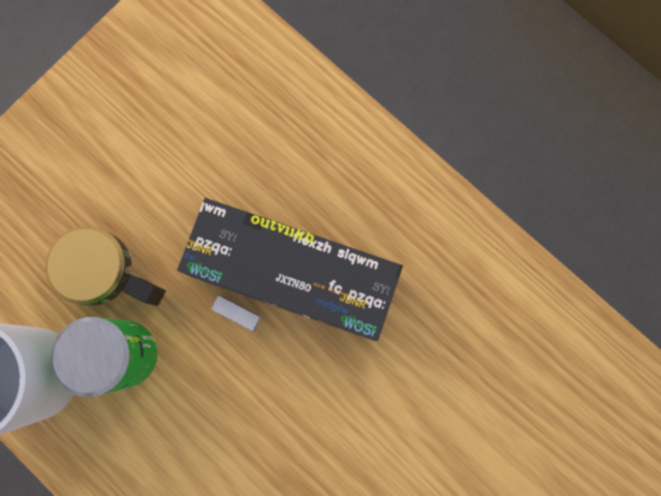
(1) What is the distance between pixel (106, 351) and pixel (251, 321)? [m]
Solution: Roughly 0.158m.
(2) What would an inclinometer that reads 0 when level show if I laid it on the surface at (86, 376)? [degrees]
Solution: Roughly 0°.
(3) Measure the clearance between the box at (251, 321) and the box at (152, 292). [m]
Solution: Roughly 0.057m.
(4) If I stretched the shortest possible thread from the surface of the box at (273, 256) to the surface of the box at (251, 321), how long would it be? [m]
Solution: Roughly 0.009m.
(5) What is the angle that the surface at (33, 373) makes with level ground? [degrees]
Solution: Roughly 88°.
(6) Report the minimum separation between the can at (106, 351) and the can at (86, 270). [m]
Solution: Roughly 0.023m.
